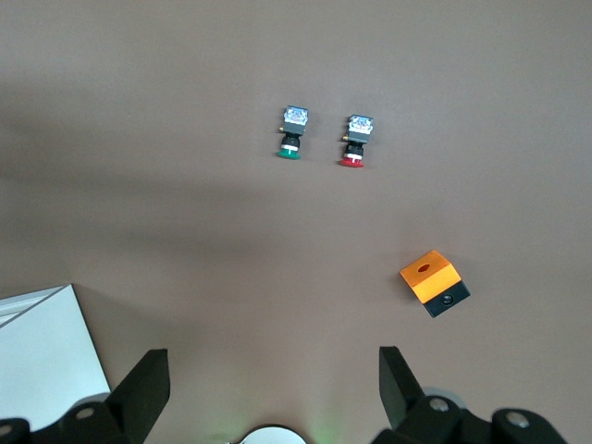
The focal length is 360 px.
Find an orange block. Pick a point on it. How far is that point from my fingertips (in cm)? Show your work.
Where the fingertips would meet: pixel (274, 353), depth ≈ 16.4 cm
Orange block: pixel (430, 275), depth ≈ 56.1 cm
Ahead = object depth - fingertip depth = 56.1 - 16.4 = 39.7 cm
Right of the fingertips ≈ 21.9 cm
Down from the fingertips ≈ 2.2 cm
Straight-line distance = √(ahead² + right² + down²) = √(39.7² + 21.9² + 2.2²) = 45.4 cm
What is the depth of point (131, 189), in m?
0.604
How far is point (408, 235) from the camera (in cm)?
61.8
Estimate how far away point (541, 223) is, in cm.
60.9
